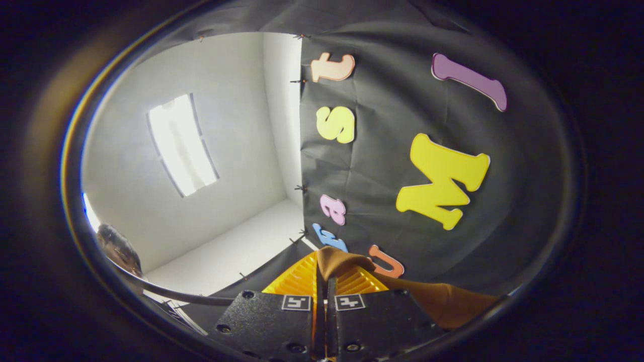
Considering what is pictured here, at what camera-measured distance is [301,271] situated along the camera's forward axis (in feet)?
0.340

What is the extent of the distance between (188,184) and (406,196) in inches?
79.43

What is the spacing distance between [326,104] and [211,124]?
1.445 metres

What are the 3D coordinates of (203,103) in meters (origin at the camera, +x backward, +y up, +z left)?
(-1.170, 0.999, 1.299)

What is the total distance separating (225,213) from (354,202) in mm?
1868

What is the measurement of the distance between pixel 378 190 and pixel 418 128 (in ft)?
1.101

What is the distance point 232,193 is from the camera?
6.184 ft

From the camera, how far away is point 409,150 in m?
0.505

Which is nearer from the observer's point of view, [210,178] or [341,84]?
[341,84]

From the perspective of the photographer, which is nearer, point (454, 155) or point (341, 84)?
point (454, 155)

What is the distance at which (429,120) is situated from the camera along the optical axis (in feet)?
1.321

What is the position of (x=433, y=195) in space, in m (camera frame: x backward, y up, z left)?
(-0.476, -0.042, -0.391)

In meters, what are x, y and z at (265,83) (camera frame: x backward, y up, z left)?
(-1.616, 1.493, 0.743)

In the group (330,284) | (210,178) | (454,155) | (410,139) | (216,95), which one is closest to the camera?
(330,284)

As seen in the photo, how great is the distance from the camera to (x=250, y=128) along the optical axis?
5.855 feet

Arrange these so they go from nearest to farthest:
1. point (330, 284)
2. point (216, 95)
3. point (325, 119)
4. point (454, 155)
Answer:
point (330, 284)
point (454, 155)
point (325, 119)
point (216, 95)

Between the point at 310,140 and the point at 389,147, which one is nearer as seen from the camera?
the point at 389,147

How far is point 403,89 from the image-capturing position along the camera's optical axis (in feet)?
1.370

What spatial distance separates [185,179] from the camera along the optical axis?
4.318 ft

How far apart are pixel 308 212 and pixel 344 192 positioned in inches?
17.27

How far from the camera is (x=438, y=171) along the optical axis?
0.439 meters

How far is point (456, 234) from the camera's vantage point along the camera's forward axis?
439 mm

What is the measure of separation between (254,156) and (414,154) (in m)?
1.937
